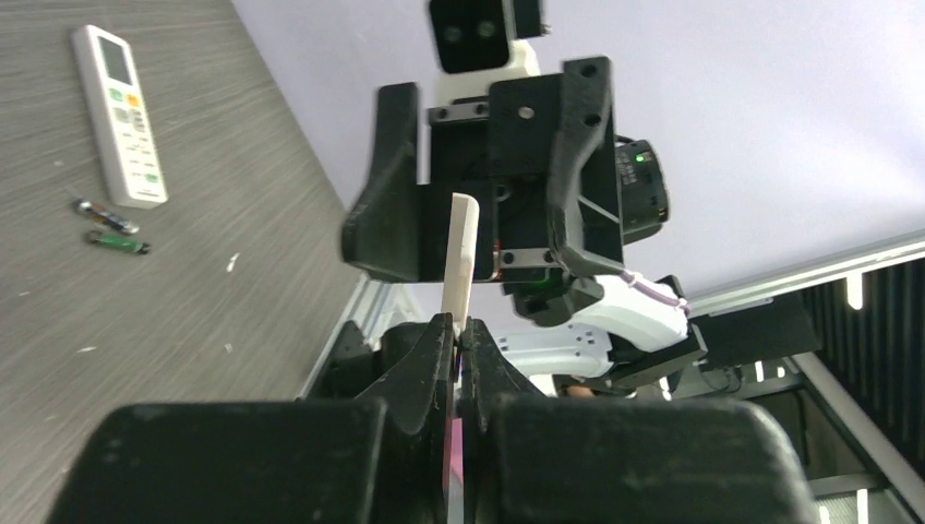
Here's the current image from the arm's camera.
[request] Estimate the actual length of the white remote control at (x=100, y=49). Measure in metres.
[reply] close to 0.154m
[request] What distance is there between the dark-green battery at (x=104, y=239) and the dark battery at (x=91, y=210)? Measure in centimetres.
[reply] Looks like 2.3cm.
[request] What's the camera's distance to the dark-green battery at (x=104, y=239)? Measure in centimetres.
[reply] That's 34.8cm.
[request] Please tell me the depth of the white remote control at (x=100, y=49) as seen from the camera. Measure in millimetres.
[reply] That's 379mm.
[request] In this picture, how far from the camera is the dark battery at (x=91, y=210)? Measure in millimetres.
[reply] It's 345mm away.
